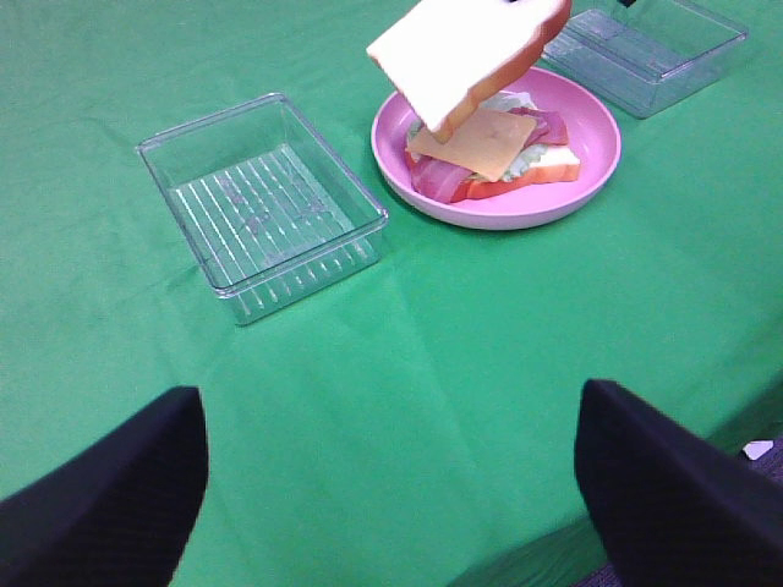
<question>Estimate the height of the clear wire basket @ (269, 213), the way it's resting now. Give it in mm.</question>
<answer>47 millimeters</answer>
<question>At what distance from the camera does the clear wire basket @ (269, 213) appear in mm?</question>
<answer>508 millimeters</answer>
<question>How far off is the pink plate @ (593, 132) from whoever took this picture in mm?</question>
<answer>535 millimeters</answer>
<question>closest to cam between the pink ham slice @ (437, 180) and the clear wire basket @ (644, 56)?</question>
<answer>the pink ham slice</answer>
